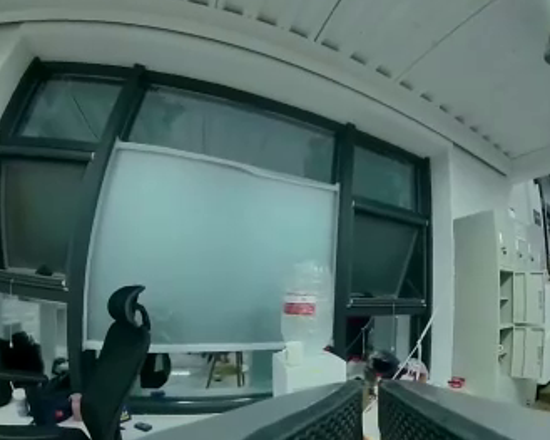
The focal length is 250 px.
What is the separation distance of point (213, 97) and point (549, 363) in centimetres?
367.3

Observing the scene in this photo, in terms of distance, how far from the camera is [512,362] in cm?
114.5

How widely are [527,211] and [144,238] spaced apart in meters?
4.202

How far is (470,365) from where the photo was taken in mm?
1301

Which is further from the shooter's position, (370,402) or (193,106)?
(193,106)

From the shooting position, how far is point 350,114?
77.17 inches

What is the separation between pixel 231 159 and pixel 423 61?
1592 mm

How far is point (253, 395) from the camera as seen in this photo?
153.5 centimetres

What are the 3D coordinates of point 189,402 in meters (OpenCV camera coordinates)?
(-0.618, 1.109, 1.418)

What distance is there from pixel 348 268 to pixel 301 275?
706 millimetres

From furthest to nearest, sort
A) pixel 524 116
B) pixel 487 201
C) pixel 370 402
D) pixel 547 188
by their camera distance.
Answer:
1. pixel 547 188
2. pixel 487 201
3. pixel 524 116
4. pixel 370 402

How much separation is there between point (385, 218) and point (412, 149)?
804mm

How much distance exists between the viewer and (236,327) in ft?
5.221

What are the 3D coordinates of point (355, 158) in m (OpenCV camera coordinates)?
(0.655, -0.545, 2.091)

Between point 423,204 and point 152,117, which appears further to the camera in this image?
point 423,204

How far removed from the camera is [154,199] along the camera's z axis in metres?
1.654

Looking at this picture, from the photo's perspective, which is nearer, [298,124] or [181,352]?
[181,352]

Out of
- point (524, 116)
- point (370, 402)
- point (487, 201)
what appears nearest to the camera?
point (370, 402)

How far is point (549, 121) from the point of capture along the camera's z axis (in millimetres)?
1484

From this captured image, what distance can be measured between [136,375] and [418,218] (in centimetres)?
225.0

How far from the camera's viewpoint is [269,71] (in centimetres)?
170.5

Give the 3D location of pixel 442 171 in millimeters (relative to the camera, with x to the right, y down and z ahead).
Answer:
(1520, -517, 2036)

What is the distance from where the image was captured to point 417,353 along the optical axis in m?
1.813
